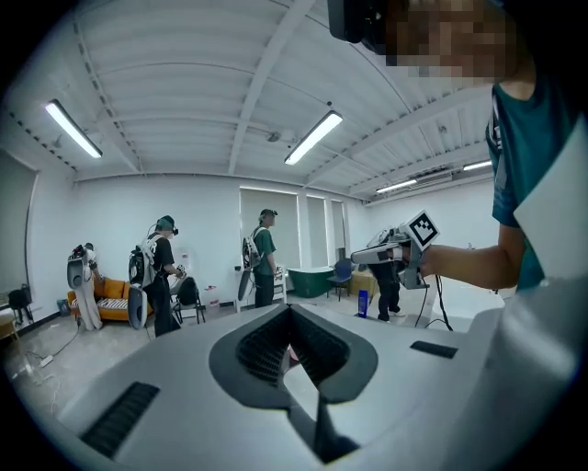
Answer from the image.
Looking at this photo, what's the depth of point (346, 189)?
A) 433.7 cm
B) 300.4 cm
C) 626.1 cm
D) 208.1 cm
A
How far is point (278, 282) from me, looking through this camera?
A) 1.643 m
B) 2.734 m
B
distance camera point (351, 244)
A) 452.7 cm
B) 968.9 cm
A
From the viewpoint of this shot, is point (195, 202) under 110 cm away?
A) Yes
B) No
B
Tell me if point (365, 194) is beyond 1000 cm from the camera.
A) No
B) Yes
A
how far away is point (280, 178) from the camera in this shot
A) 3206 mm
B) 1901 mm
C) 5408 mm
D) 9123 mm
A
